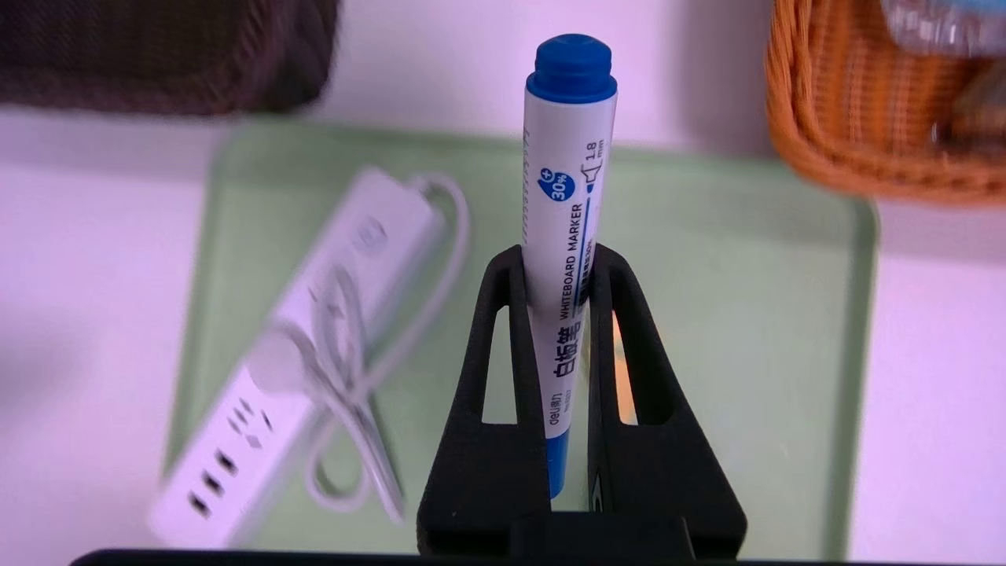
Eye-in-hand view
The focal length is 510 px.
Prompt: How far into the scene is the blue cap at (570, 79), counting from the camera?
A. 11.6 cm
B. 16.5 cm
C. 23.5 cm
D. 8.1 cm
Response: D

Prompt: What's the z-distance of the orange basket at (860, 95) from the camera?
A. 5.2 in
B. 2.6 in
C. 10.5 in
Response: C

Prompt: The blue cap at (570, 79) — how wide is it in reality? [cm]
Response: 1.2 cm.

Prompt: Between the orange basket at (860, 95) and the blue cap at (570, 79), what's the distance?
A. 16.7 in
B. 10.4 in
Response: B

